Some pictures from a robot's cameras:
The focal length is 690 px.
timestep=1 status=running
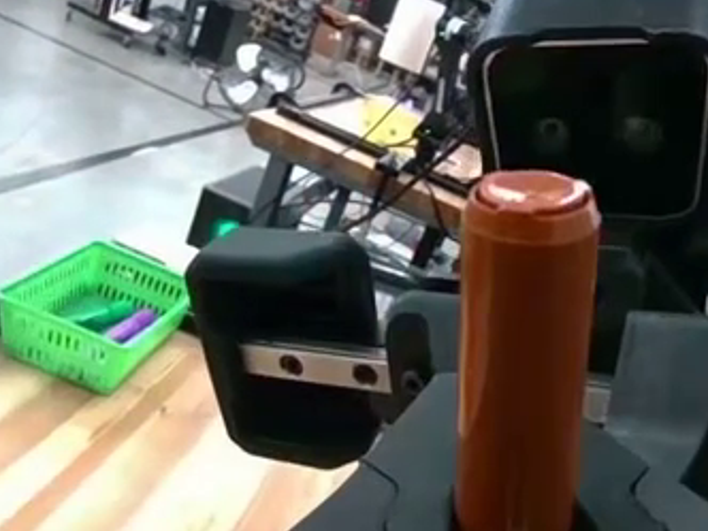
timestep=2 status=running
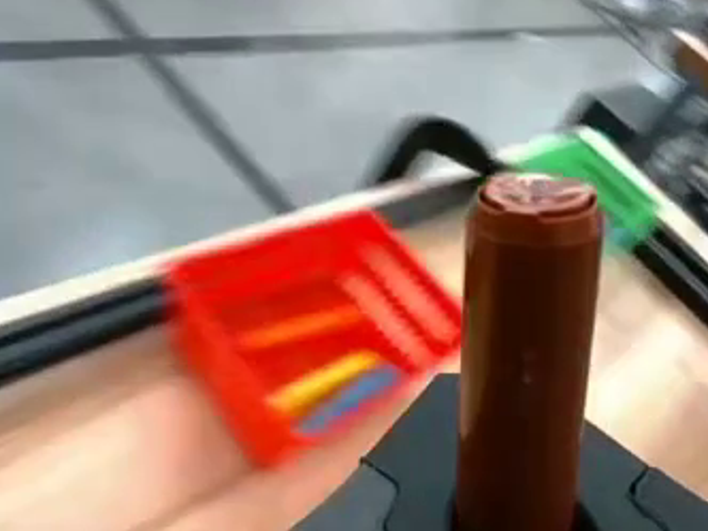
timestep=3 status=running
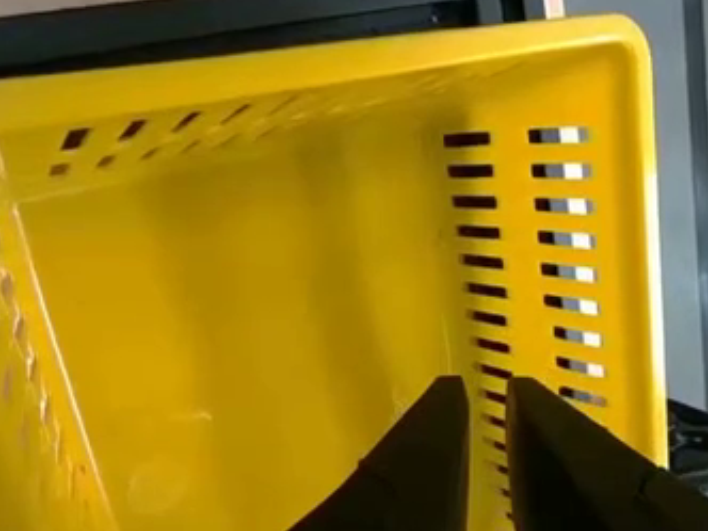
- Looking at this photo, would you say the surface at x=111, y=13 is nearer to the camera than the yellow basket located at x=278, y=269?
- Yes.
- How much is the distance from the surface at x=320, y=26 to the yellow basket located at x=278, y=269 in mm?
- Roughly 49 mm.
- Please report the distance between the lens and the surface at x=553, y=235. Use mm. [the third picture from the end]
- About 59 mm from the camera.
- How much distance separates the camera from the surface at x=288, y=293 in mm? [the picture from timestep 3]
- I'd say 149 mm.
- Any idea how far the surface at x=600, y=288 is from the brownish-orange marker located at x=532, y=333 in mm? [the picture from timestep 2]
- About 601 mm.
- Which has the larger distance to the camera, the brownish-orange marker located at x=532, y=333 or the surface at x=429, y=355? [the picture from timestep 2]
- The surface at x=429, y=355, I'd say.
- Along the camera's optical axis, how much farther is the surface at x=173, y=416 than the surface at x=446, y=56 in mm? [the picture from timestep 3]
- 44 mm.
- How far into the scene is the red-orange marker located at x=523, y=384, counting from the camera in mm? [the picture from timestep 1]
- Approximately 62 mm.
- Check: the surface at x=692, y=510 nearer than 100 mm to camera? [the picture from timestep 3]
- Yes.
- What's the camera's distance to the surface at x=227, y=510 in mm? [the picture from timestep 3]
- 150 mm or so.
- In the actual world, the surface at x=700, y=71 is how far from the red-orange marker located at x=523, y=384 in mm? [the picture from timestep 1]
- roughly 98 mm
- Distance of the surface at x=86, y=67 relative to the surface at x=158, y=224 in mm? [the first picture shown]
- Roughly 2271 mm in a straight line.
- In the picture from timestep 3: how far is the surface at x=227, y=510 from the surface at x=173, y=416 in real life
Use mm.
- I'd say 25 mm.
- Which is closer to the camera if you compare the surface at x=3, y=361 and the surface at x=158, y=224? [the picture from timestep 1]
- The surface at x=3, y=361 is closest.
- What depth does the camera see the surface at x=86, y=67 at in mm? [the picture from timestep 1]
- Approximately 5014 mm.
